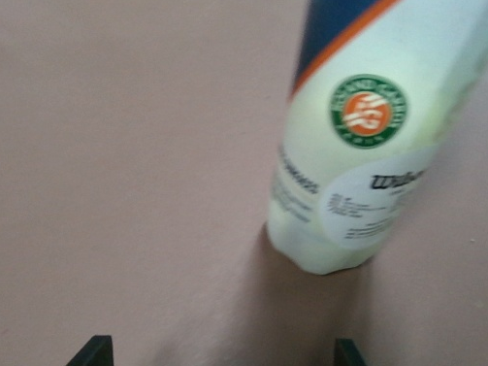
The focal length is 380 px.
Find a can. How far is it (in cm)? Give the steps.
Position in the image: (372, 149)
Edge pixels: (300, 52), (439, 138)
Apparent span = √((439 - 300)² + (138 - 52)²) = 163 px
Physical span ≈ 6.2 cm
Distance from the camera = focal length × physical span / apparent span = 380 × 6.2 / 163 = 14.5 cm
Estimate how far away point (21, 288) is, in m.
0.20
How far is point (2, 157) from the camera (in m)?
0.26
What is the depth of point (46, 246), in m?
0.22
